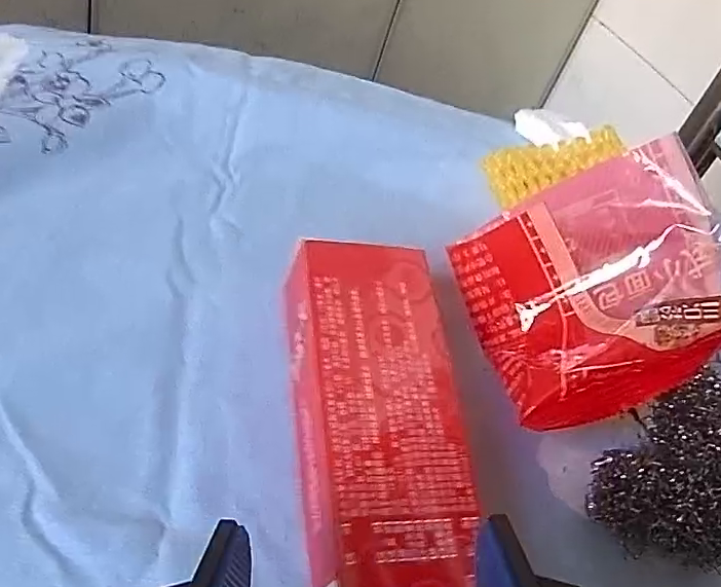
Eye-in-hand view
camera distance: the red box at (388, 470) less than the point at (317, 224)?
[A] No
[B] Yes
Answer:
B
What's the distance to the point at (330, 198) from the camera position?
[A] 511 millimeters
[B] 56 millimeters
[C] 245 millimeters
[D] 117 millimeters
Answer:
C
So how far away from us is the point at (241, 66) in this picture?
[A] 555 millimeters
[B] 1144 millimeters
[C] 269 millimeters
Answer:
C
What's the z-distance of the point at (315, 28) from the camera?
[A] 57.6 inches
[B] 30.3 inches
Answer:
B
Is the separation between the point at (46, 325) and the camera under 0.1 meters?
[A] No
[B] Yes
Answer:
A
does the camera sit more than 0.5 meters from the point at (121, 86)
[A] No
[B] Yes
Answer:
A
